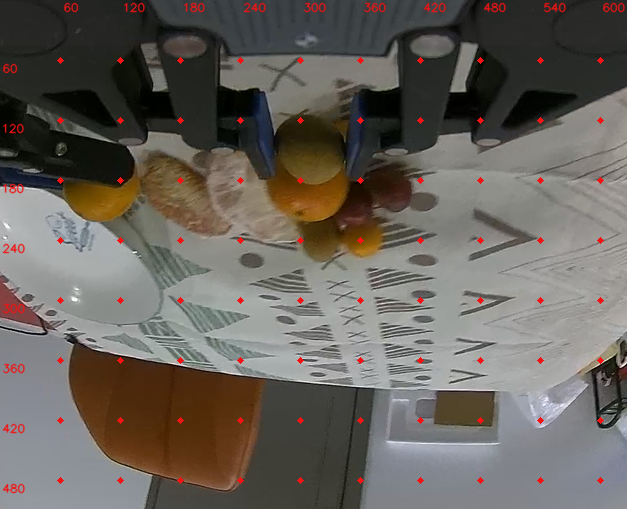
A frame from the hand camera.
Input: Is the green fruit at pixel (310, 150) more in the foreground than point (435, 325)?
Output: Yep.
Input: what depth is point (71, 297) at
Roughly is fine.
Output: About 37 cm.
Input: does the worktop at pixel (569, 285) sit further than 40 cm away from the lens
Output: Nope.
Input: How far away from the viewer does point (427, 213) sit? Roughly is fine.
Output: About 25 cm.
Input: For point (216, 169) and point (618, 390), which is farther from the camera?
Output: Point (618, 390).
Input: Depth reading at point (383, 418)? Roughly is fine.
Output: About 158 cm.
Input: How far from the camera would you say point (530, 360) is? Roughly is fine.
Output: About 39 cm.
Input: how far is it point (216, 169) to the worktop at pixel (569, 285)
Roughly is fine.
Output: About 26 cm.
